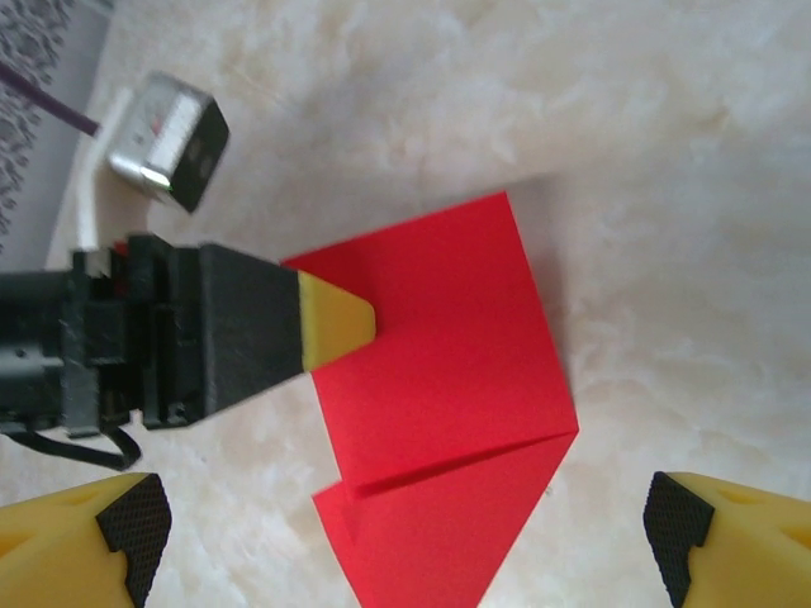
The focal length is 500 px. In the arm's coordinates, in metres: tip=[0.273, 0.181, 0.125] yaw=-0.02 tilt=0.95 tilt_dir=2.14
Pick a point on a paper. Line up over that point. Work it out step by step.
Paper: at (449, 414)
Where the gripper would land: (603, 477)
Offset right in the picture ≈ -0.050 m
Offset up in the picture ≈ 0.024 m
Picture right, in the arm's axes = (cos(yaw), sin(yaw)) = (cos(-0.02), sin(-0.02)) = (1.000, -0.020)
Picture up, in the arm's axes = (-sin(yaw), cos(yaw)) = (0.020, 1.000)
Move = offset right * picture right + offset up * picture up = -0.050 * (1.000, -0.020) + 0.024 * (0.020, 1.000) = (-0.050, 0.025) m
New position = tip + move = (0.273, 0.181) + (-0.050, 0.025) = (0.223, 0.206) m
Length of the move = sqrt((-0.050)^2 + 0.025^2) = 0.056 m
Lined up before moving (within 0.02 m)? 0.056 >= 0.02, so no
